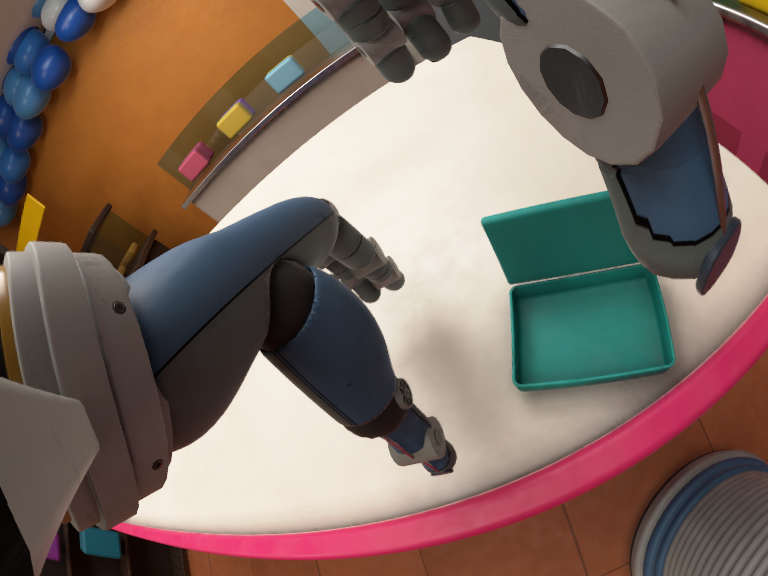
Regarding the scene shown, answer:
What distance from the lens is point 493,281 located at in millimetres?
331

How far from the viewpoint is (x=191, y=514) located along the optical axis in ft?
1.355

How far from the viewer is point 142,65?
1594 millimetres

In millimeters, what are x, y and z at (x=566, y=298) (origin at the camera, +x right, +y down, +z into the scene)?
(182, 10, 273)

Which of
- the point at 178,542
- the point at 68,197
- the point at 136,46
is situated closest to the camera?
the point at 178,542

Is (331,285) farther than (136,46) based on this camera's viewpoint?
No

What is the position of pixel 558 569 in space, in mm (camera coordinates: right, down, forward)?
(622, 1004, 651)

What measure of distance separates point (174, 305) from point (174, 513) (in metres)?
0.735

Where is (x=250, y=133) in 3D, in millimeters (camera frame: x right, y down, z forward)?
(-968, -1120, 1916)

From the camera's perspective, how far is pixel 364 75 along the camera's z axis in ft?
6.081

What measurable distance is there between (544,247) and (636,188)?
0.210 meters

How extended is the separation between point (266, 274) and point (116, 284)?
54 mm

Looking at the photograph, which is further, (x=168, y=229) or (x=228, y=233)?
(x=168, y=229)

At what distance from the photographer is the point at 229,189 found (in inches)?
88.26

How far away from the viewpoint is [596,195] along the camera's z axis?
0.173 meters

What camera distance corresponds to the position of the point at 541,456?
22.1 centimetres

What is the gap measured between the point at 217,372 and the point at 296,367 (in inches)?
1.68

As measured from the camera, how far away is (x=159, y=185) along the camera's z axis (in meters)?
2.498

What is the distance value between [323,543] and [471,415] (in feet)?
0.678

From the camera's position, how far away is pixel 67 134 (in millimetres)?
1638

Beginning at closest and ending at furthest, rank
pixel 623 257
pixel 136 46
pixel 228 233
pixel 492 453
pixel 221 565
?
1. pixel 228 233
2. pixel 623 257
3. pixel 492 453
4. pixel 221 565
5. pixel 136 46

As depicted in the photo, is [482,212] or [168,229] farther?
[168,229]

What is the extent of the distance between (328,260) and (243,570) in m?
2.254
